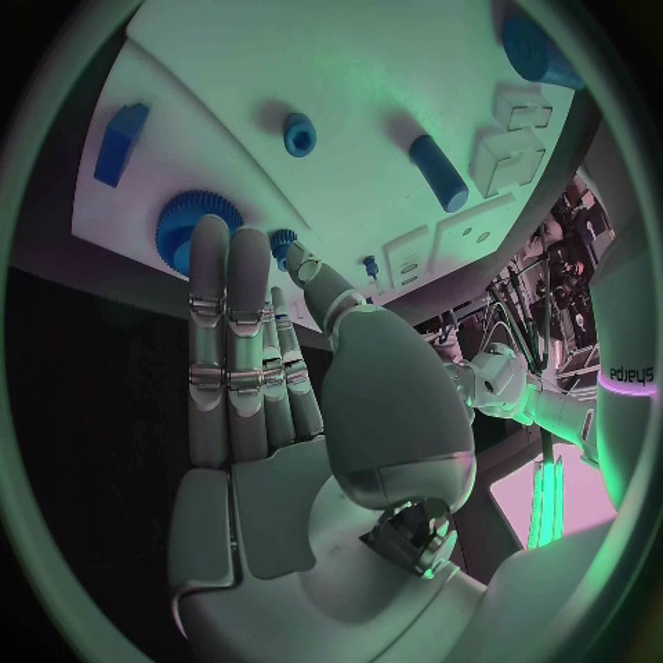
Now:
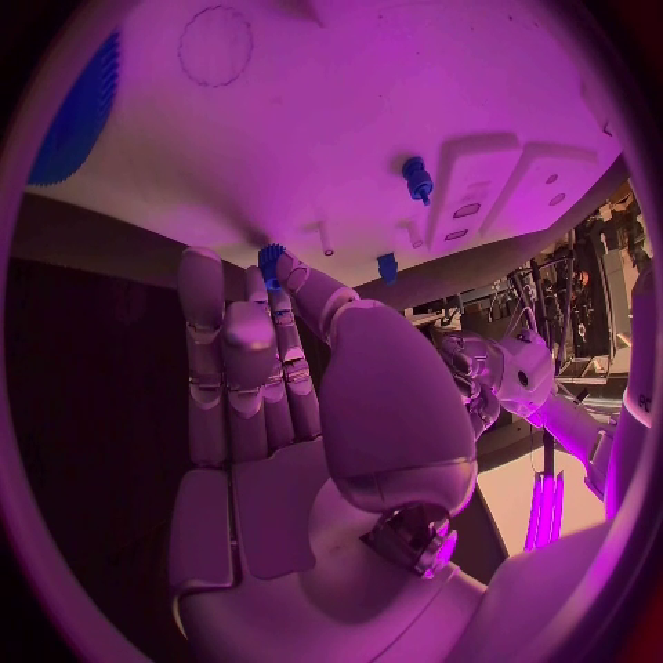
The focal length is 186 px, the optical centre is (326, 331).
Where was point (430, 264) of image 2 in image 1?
[402, 298]
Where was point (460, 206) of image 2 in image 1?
[403, 267]
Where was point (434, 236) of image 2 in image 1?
[394, 285]
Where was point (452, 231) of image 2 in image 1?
[405, 279]
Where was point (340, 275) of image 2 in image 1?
hidden
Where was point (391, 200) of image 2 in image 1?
[361, 275]
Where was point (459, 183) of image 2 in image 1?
[396, 259]
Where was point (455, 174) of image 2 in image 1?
[392, 257]
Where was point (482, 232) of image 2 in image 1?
[432, 272]
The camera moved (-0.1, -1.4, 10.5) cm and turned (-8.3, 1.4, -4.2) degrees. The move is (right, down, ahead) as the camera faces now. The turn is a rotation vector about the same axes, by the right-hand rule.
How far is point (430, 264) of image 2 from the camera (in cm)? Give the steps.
Same point in image 1: (402, 298)
Lens distortion: too large to triangulate
Depth ≈ 23.8 cm
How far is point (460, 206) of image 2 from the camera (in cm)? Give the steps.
Same point in image 1: (403, 267)
Lens distortion: too large to triangulate
Depth ≈ 10.5 cm
